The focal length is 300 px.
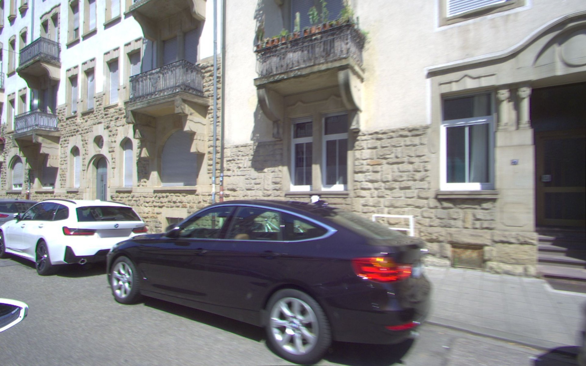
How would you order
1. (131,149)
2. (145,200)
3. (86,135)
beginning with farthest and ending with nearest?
1. (86,135)
2. (131,149)
3. (145,200)

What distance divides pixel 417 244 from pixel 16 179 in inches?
963

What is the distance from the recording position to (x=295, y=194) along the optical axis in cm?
830

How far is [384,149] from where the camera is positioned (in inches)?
279

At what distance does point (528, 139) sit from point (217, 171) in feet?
26.8

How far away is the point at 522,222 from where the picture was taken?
572 cm

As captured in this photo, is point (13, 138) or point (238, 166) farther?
point (13, 138)

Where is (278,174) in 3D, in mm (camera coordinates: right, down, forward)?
(-421, -400, 8622)

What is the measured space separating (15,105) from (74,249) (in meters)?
21.2

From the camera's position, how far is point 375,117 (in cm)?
722

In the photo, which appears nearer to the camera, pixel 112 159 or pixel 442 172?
pixel 442 172

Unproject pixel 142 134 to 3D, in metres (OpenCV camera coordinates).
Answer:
(-5.58, -1.93, 11.07)

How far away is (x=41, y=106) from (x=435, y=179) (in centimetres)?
2101

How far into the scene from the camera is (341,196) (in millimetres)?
7631

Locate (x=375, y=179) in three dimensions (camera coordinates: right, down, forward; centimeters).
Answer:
(197, -20, 717)

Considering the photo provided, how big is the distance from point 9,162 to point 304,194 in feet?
72.7

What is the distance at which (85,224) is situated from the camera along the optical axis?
5.75 m

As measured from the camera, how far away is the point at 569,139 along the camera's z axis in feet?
22.7

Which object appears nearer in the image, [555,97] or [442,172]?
[442,172]

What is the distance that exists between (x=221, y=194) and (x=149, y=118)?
4.52m

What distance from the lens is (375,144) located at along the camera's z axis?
7.19 metres

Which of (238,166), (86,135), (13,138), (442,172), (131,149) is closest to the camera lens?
(442,172)

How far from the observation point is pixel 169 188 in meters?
10.9
